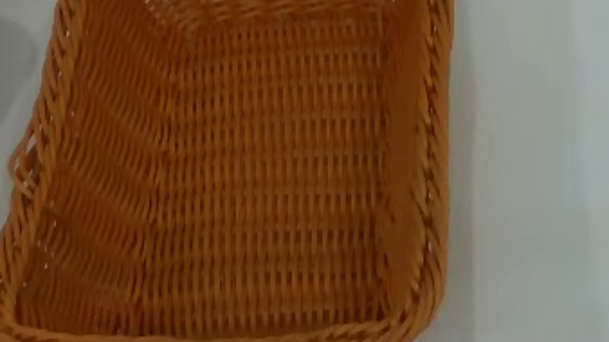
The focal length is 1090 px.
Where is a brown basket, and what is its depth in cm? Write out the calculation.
Position in the image: (229, 162)
Edge pixels: (32, 112), (445, 123)
Span in the image = √((445 - 32)² + (123 - 112)²) = 413 px
True span ≈ 19.8 cm
Distance = focal length · true span / span in the image = 1090 · 19.8 / 413 = 52.3 cm
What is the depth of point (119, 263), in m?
0.54
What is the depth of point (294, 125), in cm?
58.2
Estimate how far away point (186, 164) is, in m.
0.58
